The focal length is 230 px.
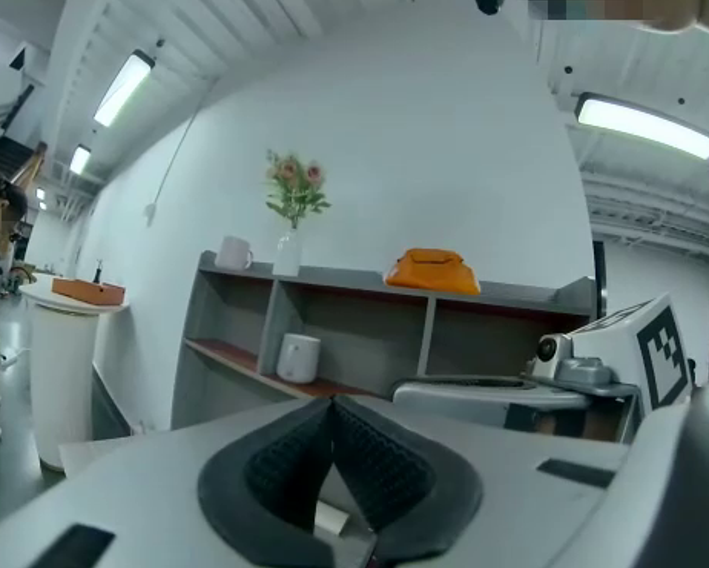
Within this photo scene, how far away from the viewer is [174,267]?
90.6cm

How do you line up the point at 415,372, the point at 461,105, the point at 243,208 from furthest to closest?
the point at 243,208
the point at 461,105
the point at 415,372

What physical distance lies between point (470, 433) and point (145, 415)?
144.4 centimetres

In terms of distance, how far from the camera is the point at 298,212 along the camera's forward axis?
0.557 m

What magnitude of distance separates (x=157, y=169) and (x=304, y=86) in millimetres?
1402

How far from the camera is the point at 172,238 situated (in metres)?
0.972

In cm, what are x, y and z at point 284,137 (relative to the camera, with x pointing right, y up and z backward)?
(-27.1, 58.9, -80.1)

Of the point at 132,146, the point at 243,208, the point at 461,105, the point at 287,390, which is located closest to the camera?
the point at 287,390

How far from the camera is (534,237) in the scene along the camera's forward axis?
0.445m

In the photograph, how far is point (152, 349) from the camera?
86.0cm

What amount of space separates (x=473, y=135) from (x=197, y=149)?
147.4 cm

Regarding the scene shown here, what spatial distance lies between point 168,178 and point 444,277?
5.730 feet

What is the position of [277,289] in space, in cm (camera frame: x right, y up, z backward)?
(-16.4, -1.2, -47.2)

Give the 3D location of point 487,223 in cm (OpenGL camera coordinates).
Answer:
(30.6, 13.6, -48.8)

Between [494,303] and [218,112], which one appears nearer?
[494,303]

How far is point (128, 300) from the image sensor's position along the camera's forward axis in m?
1.066

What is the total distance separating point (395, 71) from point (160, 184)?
5.257 ft

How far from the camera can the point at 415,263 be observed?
0.418 meters

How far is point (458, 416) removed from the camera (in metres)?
0.105

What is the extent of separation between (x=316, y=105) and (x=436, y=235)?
73.8 centimetres

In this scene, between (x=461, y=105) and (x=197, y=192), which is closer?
(x=461, y=105)

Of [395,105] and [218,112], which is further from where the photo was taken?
[218,112]

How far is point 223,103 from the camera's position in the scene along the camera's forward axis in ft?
3.742
